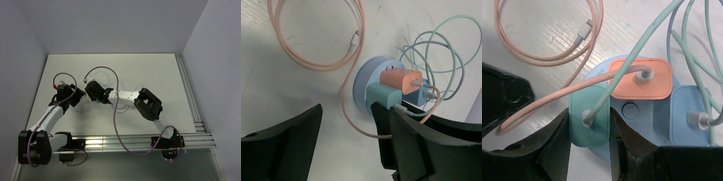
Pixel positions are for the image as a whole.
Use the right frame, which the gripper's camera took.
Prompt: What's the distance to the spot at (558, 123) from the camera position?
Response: 10.8 cm.

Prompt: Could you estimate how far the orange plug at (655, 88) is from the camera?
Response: 12.0 cm.

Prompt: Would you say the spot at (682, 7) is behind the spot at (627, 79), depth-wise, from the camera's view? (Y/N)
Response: Y.

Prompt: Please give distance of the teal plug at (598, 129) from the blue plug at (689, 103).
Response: 6.7 cm.

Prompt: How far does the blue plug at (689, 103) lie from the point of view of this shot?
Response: 13.4 cm.

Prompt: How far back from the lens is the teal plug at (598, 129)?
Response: 12.4 cm.

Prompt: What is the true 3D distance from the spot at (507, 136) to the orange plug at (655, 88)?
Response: 15.9 cm.

